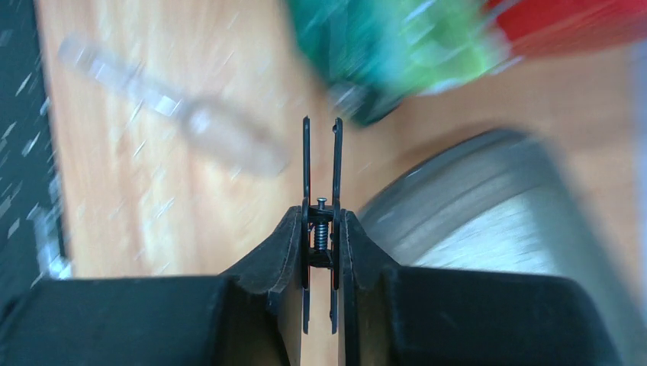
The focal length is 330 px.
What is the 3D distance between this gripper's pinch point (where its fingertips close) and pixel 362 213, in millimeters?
170

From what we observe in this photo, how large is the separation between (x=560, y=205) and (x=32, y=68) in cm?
54.8

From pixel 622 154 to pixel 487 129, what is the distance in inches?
8.12

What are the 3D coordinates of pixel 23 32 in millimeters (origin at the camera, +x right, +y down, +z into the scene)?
(-288, -144, 315)

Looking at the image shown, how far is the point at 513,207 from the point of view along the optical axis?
40.6 centimetres

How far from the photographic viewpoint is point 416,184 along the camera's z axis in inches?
12.35

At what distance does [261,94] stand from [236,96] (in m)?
0.027

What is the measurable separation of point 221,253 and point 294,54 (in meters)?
0.233

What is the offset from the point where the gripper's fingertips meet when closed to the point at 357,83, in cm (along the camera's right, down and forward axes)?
(3.5, -9.4, 10.5)

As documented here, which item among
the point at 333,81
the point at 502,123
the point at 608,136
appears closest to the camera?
the point at 333,81

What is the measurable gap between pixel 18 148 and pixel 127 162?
0.322ft

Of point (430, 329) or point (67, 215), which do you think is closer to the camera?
point (430, 329)

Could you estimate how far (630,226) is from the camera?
444 millimetres

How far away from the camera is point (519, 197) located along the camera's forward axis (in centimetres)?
33.6

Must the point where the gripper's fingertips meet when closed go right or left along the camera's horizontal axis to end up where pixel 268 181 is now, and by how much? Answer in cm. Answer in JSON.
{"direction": "left", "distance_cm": 5.1}

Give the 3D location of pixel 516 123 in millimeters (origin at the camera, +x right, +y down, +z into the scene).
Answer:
(249, -73, 411)

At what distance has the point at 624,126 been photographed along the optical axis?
439 millimetres

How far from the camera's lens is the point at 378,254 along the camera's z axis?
0.093 metres

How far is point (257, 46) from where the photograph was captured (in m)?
0.356

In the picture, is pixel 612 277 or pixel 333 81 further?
pixel 612 277

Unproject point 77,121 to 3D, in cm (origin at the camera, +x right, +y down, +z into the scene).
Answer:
(-24.5, -6.0, 32.7)

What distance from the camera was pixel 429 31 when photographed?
214mm

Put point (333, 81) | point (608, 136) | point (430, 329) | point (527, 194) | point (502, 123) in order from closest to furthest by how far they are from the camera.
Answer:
point (430, 329) → point (333, 81) → point (527, 194) → point (502, 123) → point (608, 136)

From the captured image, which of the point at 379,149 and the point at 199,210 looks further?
the point at 379,149

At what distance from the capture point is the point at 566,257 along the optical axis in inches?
14.87

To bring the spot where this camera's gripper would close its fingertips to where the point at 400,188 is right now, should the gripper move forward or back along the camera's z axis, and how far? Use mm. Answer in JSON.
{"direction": "forward", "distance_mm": 166}

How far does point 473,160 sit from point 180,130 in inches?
11.86
